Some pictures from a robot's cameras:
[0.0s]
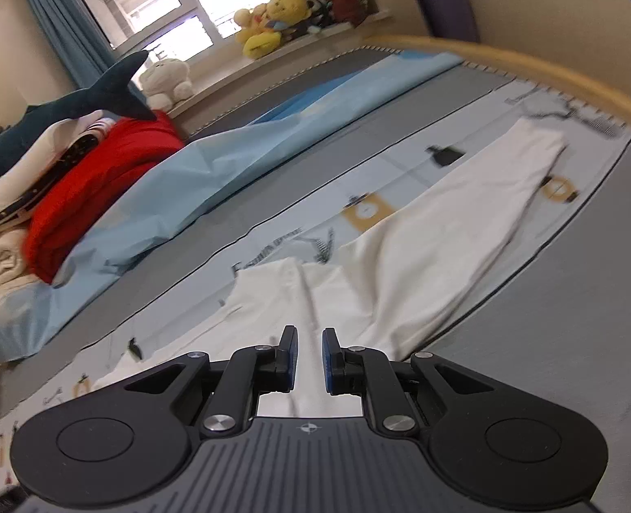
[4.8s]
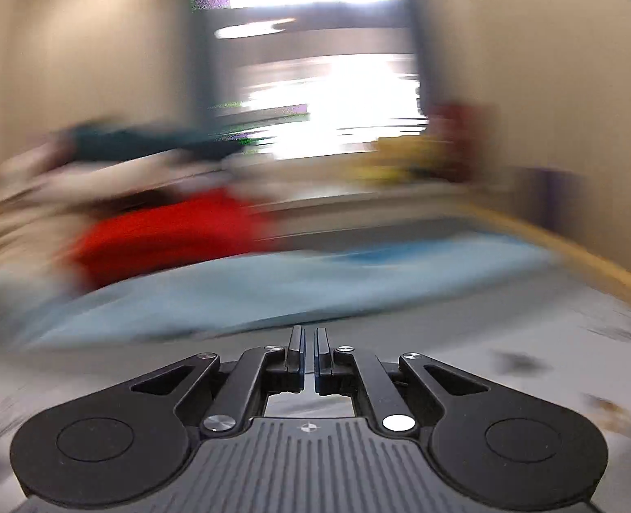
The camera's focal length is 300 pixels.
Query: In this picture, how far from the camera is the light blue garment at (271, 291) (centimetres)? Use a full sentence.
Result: The range from the camera to the light blue garment at (271, 291) is 60.9 centimetres.
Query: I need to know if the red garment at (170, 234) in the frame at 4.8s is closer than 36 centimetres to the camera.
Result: Nope
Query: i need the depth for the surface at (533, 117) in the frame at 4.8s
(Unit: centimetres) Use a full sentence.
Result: The camera is separated from the surface at (533, 117) in the frame at 4.8s by 97.5 centimetres.
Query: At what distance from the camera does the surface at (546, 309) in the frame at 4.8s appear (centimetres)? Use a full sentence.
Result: In camera coordinates, the surface at (546, 309) in the frame at 4.8s has a depth of 46.0 centimetres.
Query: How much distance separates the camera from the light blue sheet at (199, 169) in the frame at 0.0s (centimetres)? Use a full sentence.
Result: The distance between the lens and the light blue sheet at (199, 169) in the frame at 0.0s is 58.8 centimetres.
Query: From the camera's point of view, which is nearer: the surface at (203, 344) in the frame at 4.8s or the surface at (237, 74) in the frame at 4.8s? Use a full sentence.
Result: Between the surface at (237, 74) in the frame at 4.8s and the surface at (203, 344) in the frame at 4.8s, the nearer to the camera turns out to be the surface at (203, 344) in the frame at 4.8s.
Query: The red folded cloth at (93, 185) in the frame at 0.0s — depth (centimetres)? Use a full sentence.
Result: The red folded cloth at (93, 185) in the frame at 0.0s has a depth from the camera of 56.4 centimetres.
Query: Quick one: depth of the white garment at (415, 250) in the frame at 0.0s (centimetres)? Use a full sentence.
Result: Measured from the camera, the white garment at (415, 250) in the frame at 0.0s is 34.7 centimetres away.
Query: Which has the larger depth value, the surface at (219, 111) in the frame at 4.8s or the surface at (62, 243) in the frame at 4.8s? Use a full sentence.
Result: Between the surface at (219, 111) in the frame at 4.8s and the surface at (62, 243) in the frame at 4.8s, the more distant from the lens is the surface at (219, 111) in the frame at 4.8s.
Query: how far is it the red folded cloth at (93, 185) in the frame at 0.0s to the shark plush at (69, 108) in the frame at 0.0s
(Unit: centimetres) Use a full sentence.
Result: The 3D distance between the red folded cloth at (93, 185) in the frame at 0.0s and the shark plush at (69, 108) in the frame at 0.0s comes to 33.3 centimetres.
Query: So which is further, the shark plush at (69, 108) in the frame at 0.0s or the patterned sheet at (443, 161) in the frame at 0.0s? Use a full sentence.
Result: Comparing how far the shark plush at (69, 108) in the frame at 0.0s and the patterned sheet at (443, 161) in the frame at 0.0s are from the camera, the farther is the shark plush.
